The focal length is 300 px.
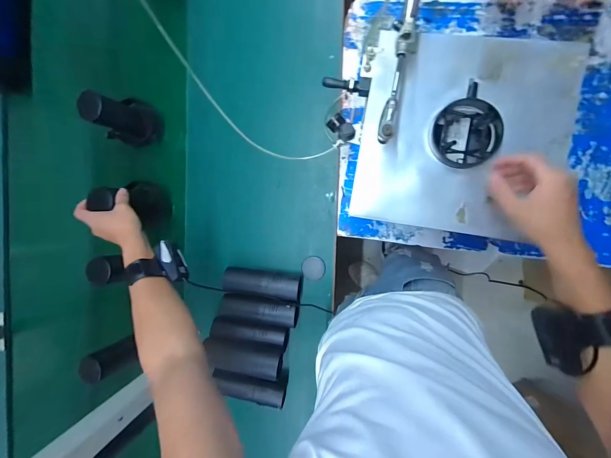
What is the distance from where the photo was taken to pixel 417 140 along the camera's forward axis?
19.14 inches

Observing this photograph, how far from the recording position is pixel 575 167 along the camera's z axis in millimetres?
582

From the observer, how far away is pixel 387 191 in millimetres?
513

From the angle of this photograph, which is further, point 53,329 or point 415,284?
point 53,329

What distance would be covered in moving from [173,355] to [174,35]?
657 millimetres

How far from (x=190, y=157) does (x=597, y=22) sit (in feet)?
2.794

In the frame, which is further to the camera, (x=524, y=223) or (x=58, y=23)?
(x=58, y=23)

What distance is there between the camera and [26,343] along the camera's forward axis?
3.650 ft

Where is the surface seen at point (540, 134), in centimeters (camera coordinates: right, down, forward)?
(35.3, -14.2, 45.1)

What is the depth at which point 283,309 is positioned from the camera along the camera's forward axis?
0.623m

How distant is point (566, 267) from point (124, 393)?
661 mm

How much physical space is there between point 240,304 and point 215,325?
0.238 ft

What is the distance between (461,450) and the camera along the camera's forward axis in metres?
0.223

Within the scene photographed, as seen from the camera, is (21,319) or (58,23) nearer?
(58,23)

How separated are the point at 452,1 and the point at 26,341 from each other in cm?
166.8

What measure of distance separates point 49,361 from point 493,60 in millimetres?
1774

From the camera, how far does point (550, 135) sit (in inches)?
17.68

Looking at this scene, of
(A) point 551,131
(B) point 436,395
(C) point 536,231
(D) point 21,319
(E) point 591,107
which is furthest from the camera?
(D) point 21,319

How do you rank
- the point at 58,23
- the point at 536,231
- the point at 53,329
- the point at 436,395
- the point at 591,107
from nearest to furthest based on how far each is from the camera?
the point at 436,395 → the point at 536,231 → the point at 591,107 → the point at 58,23 → the point at 53,329

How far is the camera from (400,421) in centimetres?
26.3

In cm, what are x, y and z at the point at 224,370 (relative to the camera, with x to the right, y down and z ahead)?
(-17.0, 30.0, 63.5)

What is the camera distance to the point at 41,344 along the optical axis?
1180mm

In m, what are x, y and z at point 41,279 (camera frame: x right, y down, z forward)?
(-0.937, 0.179, 1.064)
